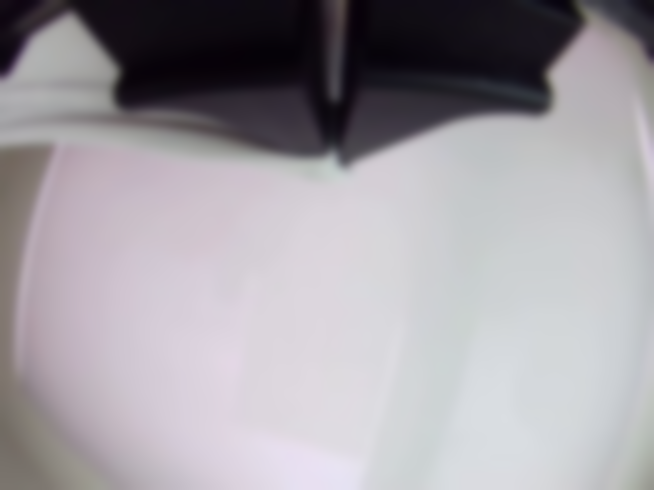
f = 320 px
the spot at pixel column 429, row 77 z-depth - 38 mm
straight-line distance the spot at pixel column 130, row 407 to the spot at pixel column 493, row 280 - 760 mm
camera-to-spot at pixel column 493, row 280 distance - 479 mm
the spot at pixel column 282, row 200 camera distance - 532 mm
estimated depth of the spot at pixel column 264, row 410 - 490 mm
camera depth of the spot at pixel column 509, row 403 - 443 mm
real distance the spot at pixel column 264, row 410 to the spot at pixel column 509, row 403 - 439 mm
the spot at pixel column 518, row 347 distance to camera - 456 mm
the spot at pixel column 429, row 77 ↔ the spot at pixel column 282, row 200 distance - 505 mm
